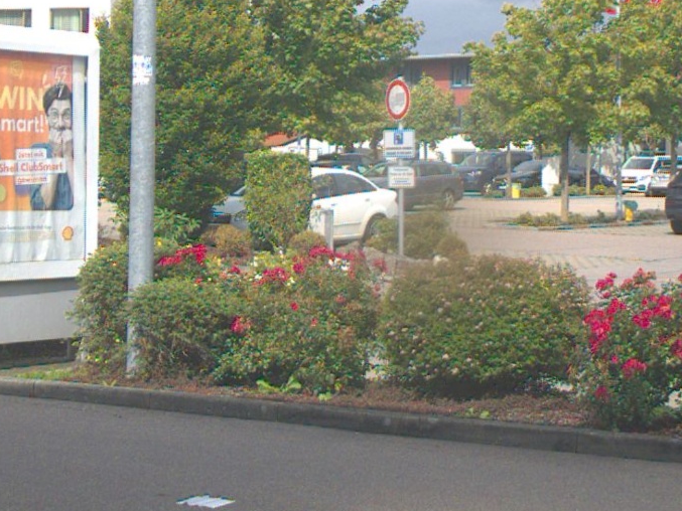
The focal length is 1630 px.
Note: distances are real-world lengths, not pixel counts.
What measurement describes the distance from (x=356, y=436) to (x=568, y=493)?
2.19 m

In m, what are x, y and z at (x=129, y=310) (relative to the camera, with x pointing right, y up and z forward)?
(-1.61, -0.40, 12.31)

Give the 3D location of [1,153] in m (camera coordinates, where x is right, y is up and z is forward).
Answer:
(-2.75, 0.79, 13.01)

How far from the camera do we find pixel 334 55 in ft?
102

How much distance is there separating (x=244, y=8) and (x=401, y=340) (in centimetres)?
1721

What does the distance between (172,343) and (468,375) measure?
2330 mm

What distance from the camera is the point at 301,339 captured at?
1123 cm

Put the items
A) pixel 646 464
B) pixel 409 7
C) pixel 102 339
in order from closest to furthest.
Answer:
pixel 646 464, pixel 102 339, pixel 409 7

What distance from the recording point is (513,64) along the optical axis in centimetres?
4032

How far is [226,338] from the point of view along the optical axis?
11.7m

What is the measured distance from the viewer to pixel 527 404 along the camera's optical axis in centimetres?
1040

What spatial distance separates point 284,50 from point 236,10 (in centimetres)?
306

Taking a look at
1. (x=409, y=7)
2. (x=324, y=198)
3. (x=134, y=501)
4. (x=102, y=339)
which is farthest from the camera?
(x=409, y=7)

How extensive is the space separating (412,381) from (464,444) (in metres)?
1.22

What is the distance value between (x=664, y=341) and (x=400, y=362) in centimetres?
199

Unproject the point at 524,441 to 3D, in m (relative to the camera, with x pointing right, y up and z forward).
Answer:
(1.06, -1.02, 9.58)

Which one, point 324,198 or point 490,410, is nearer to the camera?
point 490,410

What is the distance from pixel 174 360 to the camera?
11695 mm

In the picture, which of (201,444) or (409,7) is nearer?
(201,444)

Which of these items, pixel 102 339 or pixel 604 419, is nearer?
pixel 604 419

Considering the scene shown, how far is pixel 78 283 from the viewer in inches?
541

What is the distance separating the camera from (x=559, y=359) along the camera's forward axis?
10.5m

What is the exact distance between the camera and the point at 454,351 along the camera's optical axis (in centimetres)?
1031
